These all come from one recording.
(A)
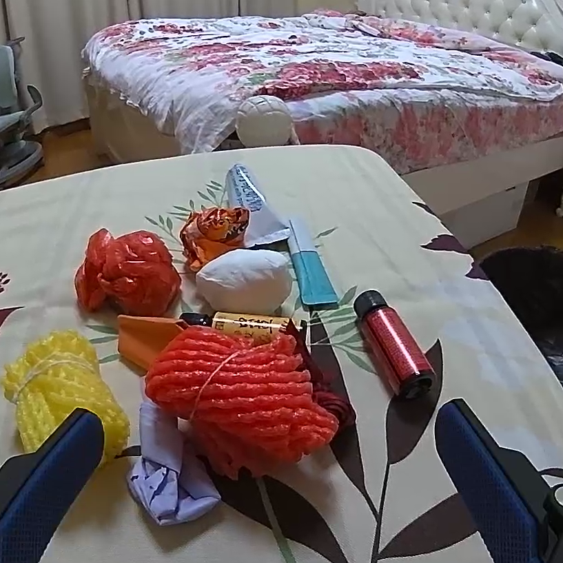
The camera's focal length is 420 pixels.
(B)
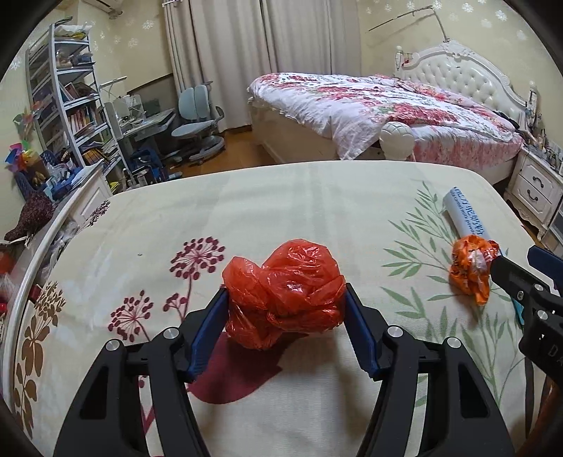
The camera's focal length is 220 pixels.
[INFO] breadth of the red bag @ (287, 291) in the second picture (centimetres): 4
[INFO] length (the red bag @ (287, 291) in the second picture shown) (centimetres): 6
